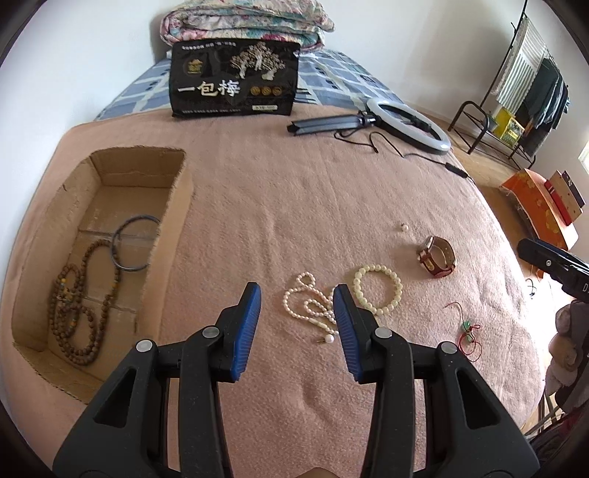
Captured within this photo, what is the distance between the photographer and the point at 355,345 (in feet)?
0.247

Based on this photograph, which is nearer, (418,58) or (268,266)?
(268,266)

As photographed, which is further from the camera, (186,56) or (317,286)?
(186,56)

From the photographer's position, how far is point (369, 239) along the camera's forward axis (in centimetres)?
26.8

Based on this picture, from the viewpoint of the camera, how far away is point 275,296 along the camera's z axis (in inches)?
8.28

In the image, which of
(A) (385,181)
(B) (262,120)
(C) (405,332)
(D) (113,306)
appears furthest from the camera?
(B) (262,120)

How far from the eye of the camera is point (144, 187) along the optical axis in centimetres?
24.8

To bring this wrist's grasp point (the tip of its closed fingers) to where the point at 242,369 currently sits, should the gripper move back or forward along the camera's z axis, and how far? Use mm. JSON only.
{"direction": "back", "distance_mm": 58}

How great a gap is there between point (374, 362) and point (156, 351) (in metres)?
0.079

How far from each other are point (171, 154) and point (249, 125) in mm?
190

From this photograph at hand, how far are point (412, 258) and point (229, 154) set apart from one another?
0.295 meters

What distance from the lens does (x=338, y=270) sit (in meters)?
0.238

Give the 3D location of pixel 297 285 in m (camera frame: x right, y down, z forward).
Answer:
(0.002, 0.053, 0.221)

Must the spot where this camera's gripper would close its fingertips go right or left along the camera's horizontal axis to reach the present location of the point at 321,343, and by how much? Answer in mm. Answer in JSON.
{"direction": "right", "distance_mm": 24}

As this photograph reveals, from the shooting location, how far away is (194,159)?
29.7 centimetres

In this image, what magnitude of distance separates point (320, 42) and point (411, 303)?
1.078 meters

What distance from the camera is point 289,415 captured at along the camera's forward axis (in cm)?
14.8

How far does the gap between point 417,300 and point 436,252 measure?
3.58 inches

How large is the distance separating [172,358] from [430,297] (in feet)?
0.889

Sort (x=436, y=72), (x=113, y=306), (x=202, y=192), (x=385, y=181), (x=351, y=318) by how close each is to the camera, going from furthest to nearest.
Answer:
(x=436, y=72) → (x=385, y=181) → (x=202, y=192) → (x=113, y=306) → (x=351, y=318)

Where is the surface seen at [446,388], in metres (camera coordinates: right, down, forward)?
(0.047, 0.048, 0.046)

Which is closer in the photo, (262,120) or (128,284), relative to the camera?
(128,284)

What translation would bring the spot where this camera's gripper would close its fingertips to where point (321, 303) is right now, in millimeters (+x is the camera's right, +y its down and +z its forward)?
(26, 35, 83)

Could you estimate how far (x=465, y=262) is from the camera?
27.6 centimetres

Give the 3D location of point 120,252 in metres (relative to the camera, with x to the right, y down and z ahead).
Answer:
(-0.193, 0.023, 0.194)

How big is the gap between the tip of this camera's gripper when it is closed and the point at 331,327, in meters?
0.096

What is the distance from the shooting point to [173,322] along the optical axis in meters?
0.176
